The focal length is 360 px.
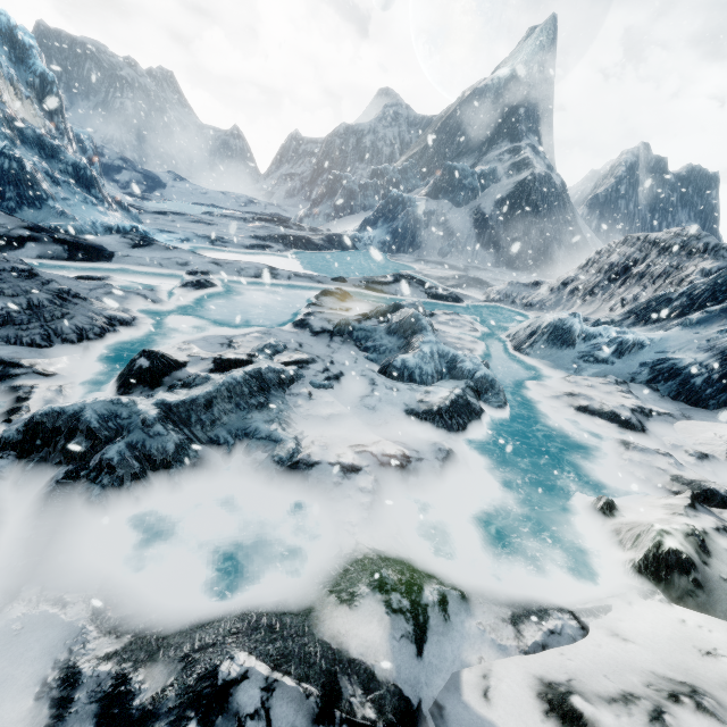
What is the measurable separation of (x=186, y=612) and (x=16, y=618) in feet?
4.07

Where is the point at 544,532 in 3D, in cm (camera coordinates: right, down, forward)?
(251, 234, 504)

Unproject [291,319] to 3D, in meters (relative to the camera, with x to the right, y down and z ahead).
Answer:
(-2.28, -1.38, 11.50)

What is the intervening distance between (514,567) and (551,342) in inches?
348

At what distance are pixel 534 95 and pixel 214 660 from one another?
67.3 meters

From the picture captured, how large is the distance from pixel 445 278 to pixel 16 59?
37.6 metres

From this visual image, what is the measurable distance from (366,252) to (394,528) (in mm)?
33036

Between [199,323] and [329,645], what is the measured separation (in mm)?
8521

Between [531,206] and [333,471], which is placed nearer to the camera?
[333,471]

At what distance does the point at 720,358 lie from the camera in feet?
32.4

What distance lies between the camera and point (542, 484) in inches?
238

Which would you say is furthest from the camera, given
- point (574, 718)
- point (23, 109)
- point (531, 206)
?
point (531, 206)

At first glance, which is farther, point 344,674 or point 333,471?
point 333,471

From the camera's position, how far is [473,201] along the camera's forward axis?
4169 cm

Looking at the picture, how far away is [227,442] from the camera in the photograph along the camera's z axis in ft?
16.8

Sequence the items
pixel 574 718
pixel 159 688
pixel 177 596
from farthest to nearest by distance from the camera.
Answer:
pixel 177 596
pixel 574 718
pixel 159 688

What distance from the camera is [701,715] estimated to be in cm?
252

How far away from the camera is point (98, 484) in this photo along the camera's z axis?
4.06 meters

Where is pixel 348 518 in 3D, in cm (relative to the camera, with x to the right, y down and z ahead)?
(-19, 187, 439)

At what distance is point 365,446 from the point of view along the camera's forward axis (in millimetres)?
5539

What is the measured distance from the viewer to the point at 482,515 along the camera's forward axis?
5.06 metres

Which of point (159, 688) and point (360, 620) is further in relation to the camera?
point (360, 620)

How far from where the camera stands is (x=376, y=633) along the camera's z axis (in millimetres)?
3006
